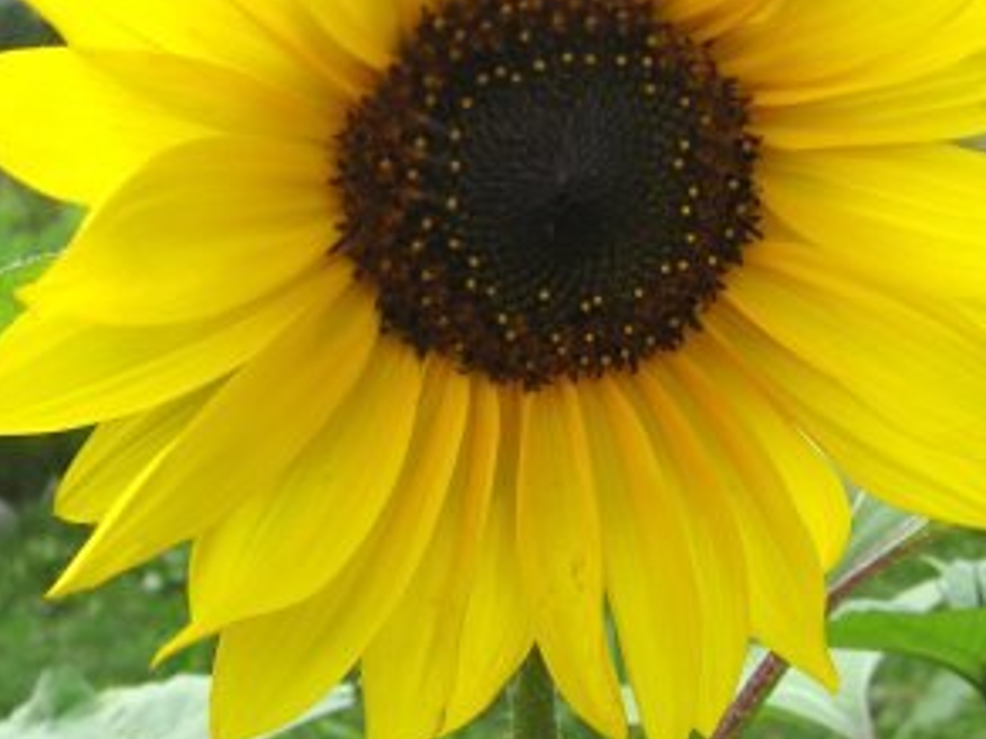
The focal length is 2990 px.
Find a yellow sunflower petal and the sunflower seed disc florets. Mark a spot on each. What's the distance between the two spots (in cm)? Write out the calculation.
Yellow sunflower petal: at (433, 602), depth: about 55.0 cm
Sunflower seed disc florets: at (545, 180), depth: about 57.3 cm
Offset in the image plane: about 8.1 cm
Depth offset = 57.3 - 55.0 = 2.3 cm
Straight-line distance = sqrt(offset in the image plane^2 + depth offset^2) = sqrt(8.1^2 + 2.3^2) = 8.4 cm
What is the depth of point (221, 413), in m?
0.533
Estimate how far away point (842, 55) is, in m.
0.549
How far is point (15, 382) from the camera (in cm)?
51.3
